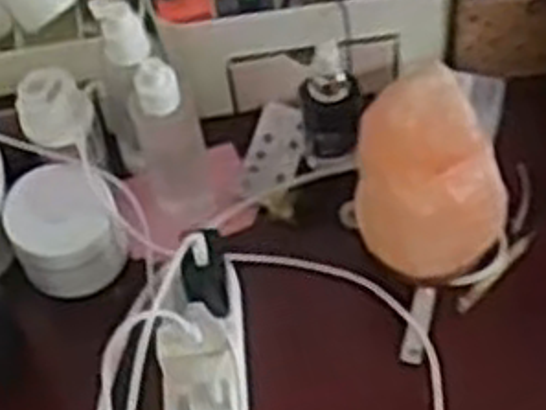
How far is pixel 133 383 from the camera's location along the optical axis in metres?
0.807

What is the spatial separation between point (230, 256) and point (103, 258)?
0.093 meters

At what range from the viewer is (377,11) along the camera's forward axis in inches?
37.73

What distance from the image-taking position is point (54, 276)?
36.56 inches

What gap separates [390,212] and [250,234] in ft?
0.486

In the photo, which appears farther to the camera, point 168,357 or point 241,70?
point 241,70

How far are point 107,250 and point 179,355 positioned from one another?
0.429ft

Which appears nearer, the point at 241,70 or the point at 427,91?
the point at 427,91

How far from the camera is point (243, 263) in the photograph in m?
0.929

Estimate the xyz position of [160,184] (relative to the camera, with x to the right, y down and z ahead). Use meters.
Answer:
(-0.083, -0.015, 0.954)

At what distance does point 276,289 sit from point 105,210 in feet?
0.442

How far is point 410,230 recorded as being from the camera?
858 mm

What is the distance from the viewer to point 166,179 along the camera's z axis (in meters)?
0.951

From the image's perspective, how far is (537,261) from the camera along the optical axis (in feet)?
3.268

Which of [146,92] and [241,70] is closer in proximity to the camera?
[146,92]

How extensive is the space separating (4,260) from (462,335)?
367mm

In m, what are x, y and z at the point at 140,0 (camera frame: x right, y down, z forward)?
(-0.096, -0.149, 0.957)

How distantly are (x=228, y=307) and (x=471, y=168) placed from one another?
19.8 centimetres

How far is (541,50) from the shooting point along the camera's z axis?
102.1cm

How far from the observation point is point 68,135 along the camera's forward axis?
2.999 ft

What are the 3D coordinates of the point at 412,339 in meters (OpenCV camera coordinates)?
(0.100, 0.096, 0.904)
